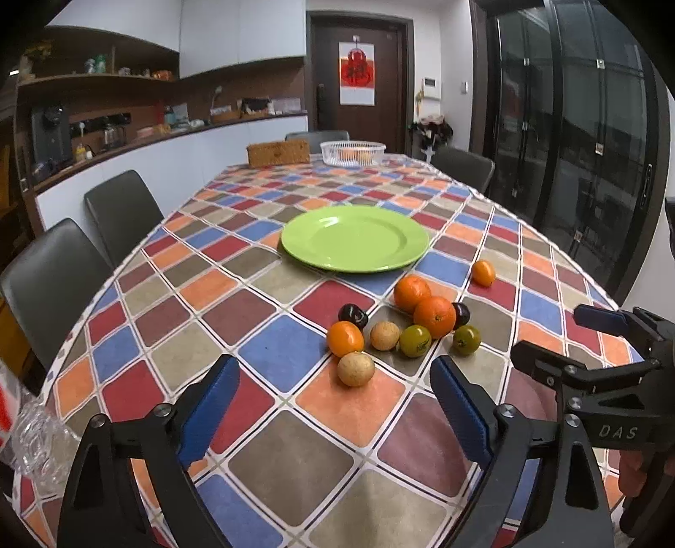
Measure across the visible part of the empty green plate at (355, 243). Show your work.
True size: about 22.3 cm
Opposite edges: (281, 233), (430, 245)
Apparent size = sqrt((430 - 281)^2 + (245 - 233)^2) = 149 px
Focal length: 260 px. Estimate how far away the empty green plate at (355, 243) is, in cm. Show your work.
Distance = focal length * true size / apparent size = 260 * 22.3 / 149 = 38.9 cm
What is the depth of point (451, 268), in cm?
34.1
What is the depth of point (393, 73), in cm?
184.3
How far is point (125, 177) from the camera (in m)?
0.79
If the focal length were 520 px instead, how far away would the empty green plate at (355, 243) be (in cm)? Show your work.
Distance = focal length * true size / apparent size = 520 * 22.3 / 149 = 77.8 cm
